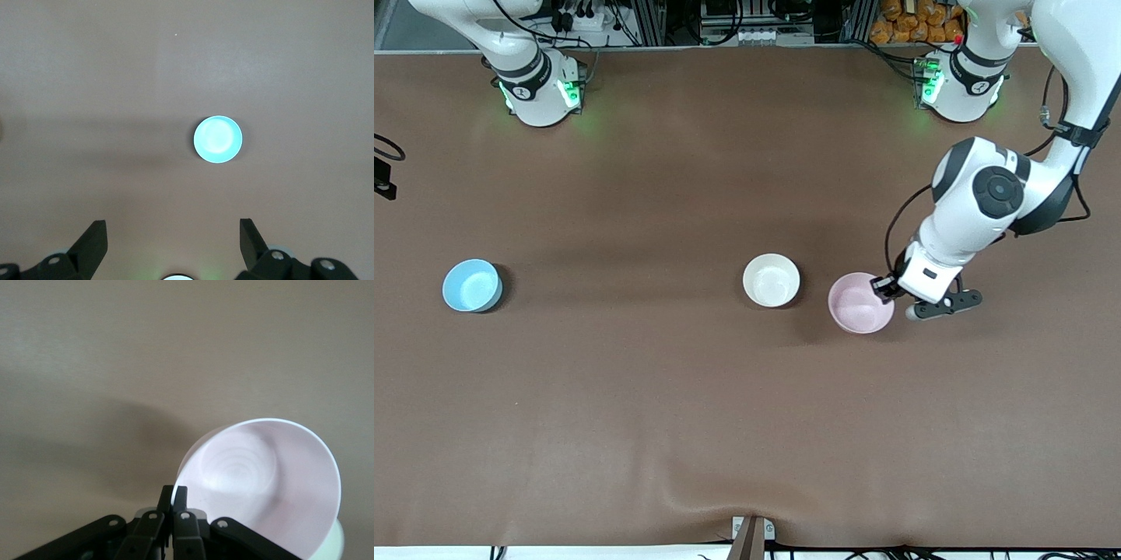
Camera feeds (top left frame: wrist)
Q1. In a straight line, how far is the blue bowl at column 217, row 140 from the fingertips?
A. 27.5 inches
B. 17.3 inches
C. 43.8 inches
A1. B

